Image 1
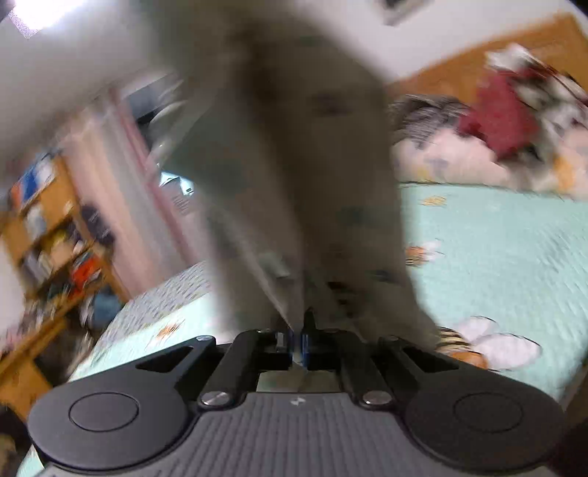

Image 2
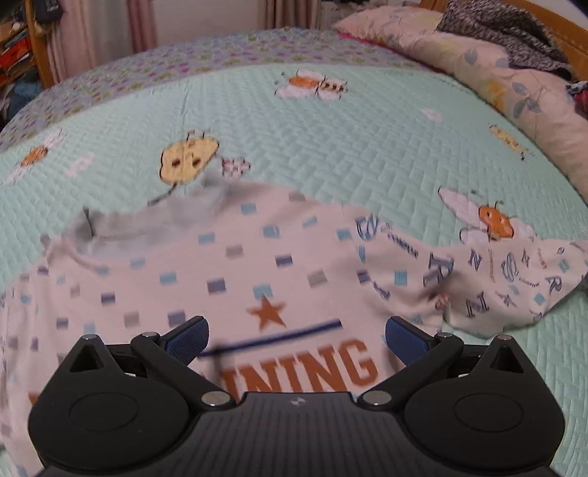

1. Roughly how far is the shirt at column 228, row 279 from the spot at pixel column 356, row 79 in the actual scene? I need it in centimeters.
roughly 52.5 centimeters
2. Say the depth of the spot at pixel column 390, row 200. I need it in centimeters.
roughly 25.3 centimeters
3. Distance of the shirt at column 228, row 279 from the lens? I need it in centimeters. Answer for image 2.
roughly 19.3 centimeters
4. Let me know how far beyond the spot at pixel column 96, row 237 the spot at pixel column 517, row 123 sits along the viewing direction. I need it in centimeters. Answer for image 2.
roughly 25.7 centimeters
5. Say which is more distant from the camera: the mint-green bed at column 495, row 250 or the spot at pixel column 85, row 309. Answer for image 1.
the spot at pixel column 85, row 309
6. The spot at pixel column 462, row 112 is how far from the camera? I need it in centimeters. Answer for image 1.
roughly 78.1 centimeters
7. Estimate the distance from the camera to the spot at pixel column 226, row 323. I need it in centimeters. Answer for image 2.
roughly 17.3 centimeters
